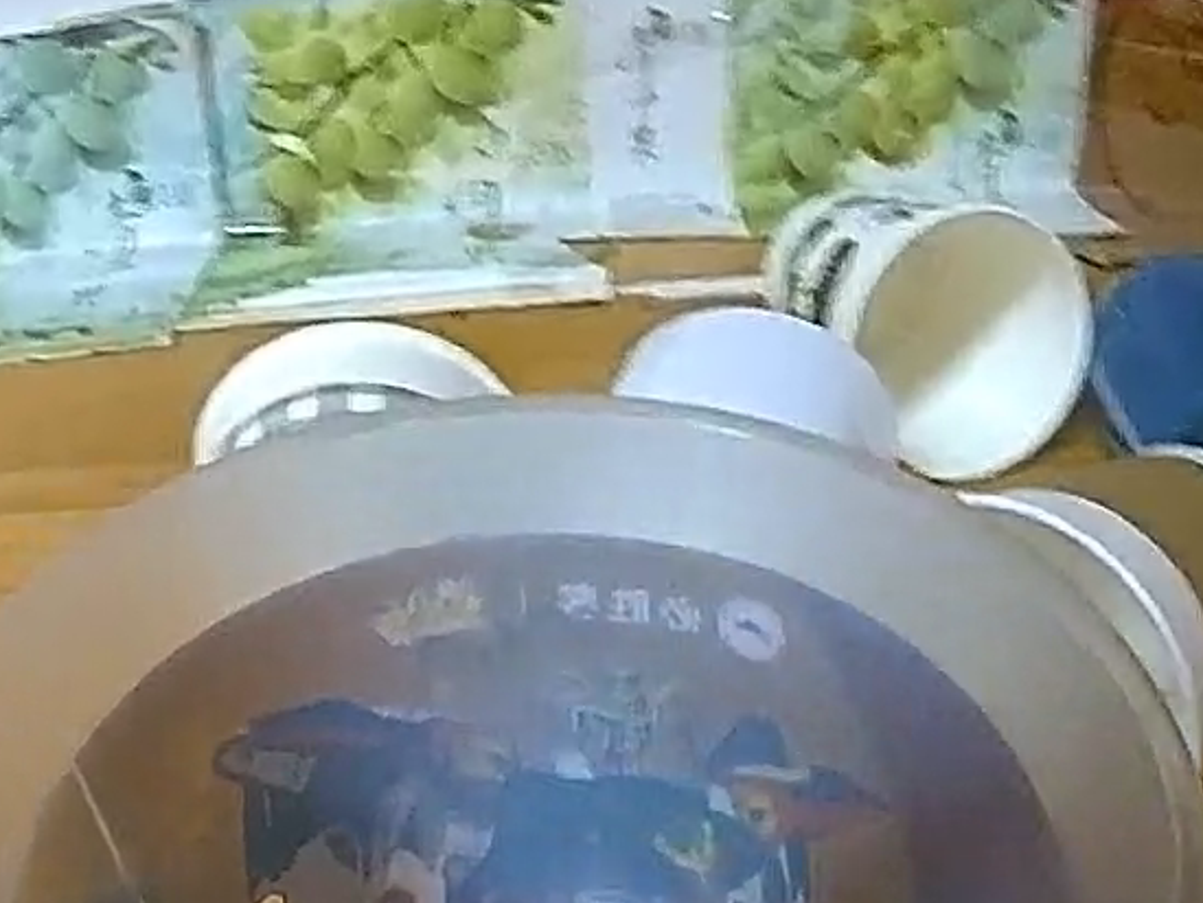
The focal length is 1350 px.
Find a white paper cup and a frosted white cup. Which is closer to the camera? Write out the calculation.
White paper cup: at (301, 378), depth ≈ 25.5 cm
Frosted white cup: at (726, 358), depth ≈ 28.3 cm
Comparison: 25.5 < 28.3
Closer: white paper cup
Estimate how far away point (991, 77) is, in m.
0.52
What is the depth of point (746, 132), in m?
0.53
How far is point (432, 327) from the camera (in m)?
0.44
